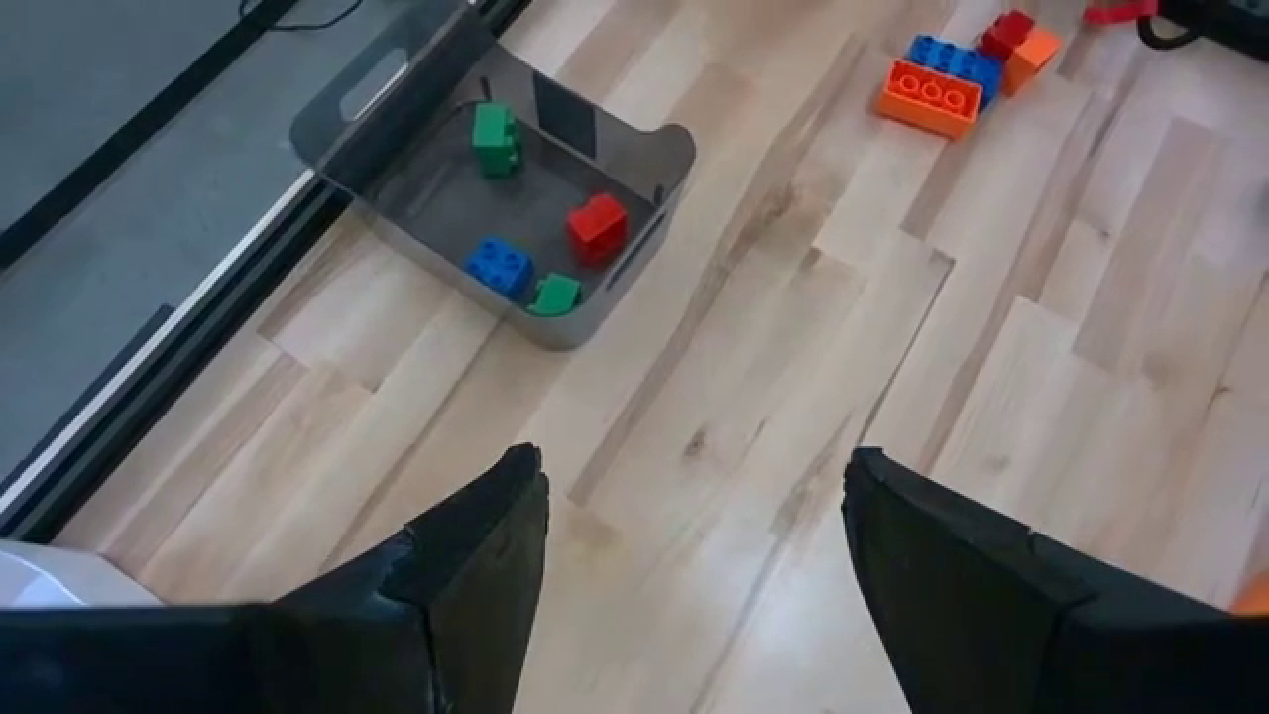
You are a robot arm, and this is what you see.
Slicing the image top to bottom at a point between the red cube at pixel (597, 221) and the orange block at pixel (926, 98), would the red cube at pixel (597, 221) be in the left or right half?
Left.
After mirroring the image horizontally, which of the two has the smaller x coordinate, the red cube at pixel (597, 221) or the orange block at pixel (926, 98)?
The orange block.
